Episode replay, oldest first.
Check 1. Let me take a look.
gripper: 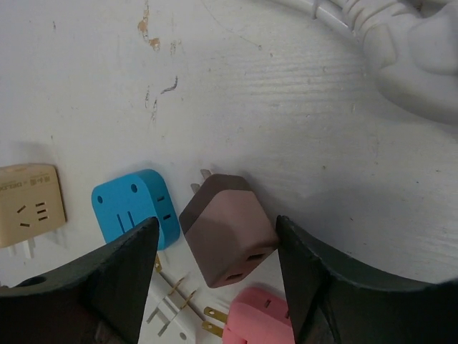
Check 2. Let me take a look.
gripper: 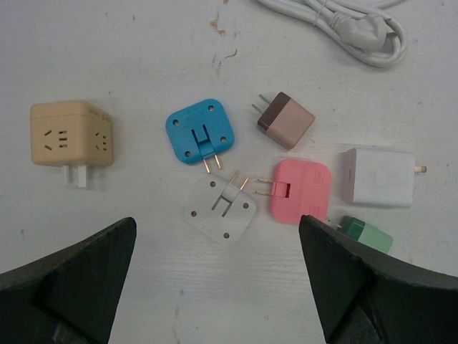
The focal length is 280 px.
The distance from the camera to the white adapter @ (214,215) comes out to 11.1 in.
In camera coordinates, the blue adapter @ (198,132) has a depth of 11.3 in.
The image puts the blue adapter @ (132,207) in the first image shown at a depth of 7.3 in.
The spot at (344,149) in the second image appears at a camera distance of 11.5 in.
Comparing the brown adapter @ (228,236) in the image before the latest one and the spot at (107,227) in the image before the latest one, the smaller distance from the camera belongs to the brown adapter @ (228,236) in the image before the latest one.
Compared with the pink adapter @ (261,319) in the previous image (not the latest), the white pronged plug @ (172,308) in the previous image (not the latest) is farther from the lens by 1.5 in.
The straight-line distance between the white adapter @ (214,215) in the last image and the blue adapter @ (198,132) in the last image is 3.4 in.
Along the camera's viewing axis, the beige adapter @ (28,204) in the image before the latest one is 8.9 in out.
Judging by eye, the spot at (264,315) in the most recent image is 11.4 in from the camera.
